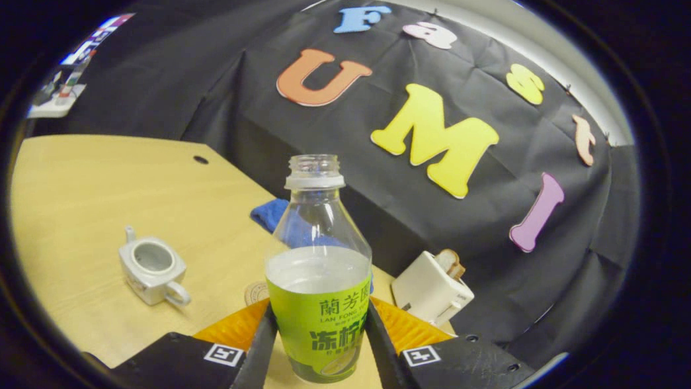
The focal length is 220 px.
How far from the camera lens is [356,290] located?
0.313 ft

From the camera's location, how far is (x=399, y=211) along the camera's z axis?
62.7cm

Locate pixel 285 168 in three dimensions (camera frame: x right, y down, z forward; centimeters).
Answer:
(-20.4, -10.4, 70.9)

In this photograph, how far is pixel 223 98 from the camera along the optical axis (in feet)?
2.540

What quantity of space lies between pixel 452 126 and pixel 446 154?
125 millimetres

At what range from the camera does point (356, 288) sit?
0.095m

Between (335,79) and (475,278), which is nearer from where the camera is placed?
(475,278)

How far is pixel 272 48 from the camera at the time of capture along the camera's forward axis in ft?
2.490

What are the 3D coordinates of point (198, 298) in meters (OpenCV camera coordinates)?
(-0.182, 0.147, 0.187)

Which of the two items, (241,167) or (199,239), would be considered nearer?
(199,239)

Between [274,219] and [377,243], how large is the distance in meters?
0.330

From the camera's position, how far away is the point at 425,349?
2.35 inches

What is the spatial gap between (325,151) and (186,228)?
1.651 ft

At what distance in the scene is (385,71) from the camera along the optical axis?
2.252 feet

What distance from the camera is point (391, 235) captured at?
0.631m

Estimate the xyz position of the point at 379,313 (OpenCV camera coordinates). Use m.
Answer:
(0.022, 0.079, 0.107)

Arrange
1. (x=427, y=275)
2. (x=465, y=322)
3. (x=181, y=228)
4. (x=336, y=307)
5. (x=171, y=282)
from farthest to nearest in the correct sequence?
1. (x=465, y=322)
2. (x=427, y=275)
3. (x=181, y=228)
4. (x=171, y=282)
5. (x=336, y=307)

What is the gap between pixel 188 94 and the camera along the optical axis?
68.8 centimetres

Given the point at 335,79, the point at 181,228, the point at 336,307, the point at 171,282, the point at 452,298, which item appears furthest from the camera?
the point at 335,79

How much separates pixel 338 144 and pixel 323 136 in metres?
0.064

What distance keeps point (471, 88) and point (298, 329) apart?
0.930 m

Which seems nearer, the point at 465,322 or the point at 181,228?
the point at 181,228

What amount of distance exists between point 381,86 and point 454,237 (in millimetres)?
640
